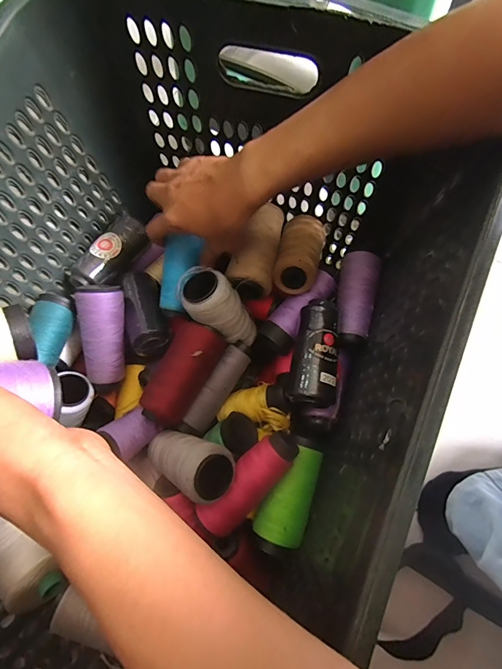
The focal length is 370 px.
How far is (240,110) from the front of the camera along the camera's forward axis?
37.8cm

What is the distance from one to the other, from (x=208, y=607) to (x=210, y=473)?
7.40 inches

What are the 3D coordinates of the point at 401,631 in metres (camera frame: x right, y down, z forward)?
(0.179, 0.352, 0.440)

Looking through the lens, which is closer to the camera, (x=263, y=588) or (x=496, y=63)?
(x=496, y=63)

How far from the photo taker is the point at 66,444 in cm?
17.6

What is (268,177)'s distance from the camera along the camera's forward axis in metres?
0.301

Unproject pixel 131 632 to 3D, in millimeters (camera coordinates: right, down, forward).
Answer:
(-46, 116, 144)

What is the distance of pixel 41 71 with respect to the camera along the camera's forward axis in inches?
13.05

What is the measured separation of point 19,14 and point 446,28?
1.050 ft

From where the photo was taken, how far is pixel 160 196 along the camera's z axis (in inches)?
14.90

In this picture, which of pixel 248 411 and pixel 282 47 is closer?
pixel 282 47

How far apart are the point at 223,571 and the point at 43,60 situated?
0.422m

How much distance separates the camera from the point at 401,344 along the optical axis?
293 mm

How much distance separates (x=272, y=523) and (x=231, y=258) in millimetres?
282

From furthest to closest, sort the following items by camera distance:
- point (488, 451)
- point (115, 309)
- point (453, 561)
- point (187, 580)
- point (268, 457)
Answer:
point (488, 451) → point (453, 561) → point (115, 309) → point (268, 457) → point (187, 580)

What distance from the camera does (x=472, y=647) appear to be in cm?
44.0

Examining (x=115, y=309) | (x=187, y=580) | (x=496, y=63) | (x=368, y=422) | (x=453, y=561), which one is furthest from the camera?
(x=453, y=561)

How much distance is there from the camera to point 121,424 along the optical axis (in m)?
0.388

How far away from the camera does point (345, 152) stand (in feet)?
0.900

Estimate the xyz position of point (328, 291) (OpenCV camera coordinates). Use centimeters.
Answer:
(9.1, -5.0, 43.7)

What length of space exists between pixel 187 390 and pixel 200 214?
17.7cm

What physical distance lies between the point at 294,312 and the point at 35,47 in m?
0.340
